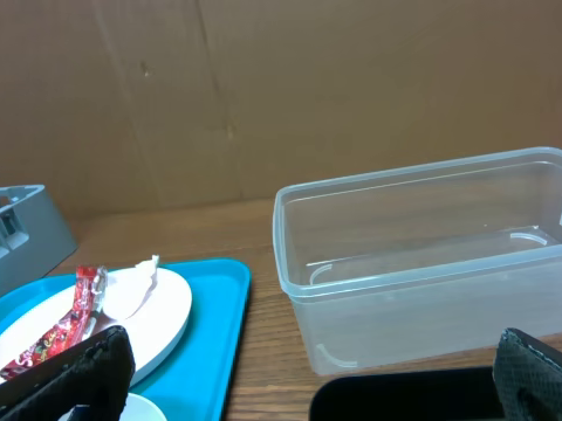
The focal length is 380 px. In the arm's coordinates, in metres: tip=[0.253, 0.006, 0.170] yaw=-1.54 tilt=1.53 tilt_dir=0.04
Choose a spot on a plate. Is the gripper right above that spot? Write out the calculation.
Plate: at (155, 326)
Where the gripper would land: below the picture
Gap right in the picture: about -0.180 m
Gap up in the picture: about 0.211 m
Picture right, in the arm's axes = (cos(yaw), sin(yaw)) = (cos(-1.54), sin(-1.54)) = (0.031, -1.000)
Picture up, in the arm's axes = (-sin(yaw), cos(yaw)) = (1.000, 0.031)
Move = gap right * picture right + gap up * picture up = -0.180 * (0.031, -1.000) + 0.211 * (1.000, 0.031) = (0.205, 0.187) m
Target = tip + move = (0.253, 0.006) + (0.205, 0.187) = (0.458, 0.193) m
Distance to move = sqrt(0.205^2 + 0.187^2) = 0.277 m
Lined up (within 0.02 m)? 0.277 >= 0.02, so no
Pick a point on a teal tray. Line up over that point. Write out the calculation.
Teal tray: at (186, 386)
Where the gripper would land: below the picture
Gap right in the picture: about -0.129 m
Gap up in the picture: about 0.143 m
Picture right, in the arm's axes = (cos(yaw), sin(yaw)) = (cos(-1.54), sin(-1.54)) = (0.031, -1.000)
Picture up, in the arm's axes = (-sin(yaw), cos(yaw)) = (1.000, 0.031)
Move = gap right * picture right + gap up * picture up = -0.129 * (0.031, -1.000) + 0.143 * (1.000, 0.031) = (0.139, 0.133) m
Target = tip + move = (0.253, 0.006) + (0.139, 0.133) = (0.392, 0.139) m
Distance to move = sqrt(0.139^2 + 0.133^2) = 0.192 m
Already lined up (within 0.02 m)? 0.192 >= 0.02, so no
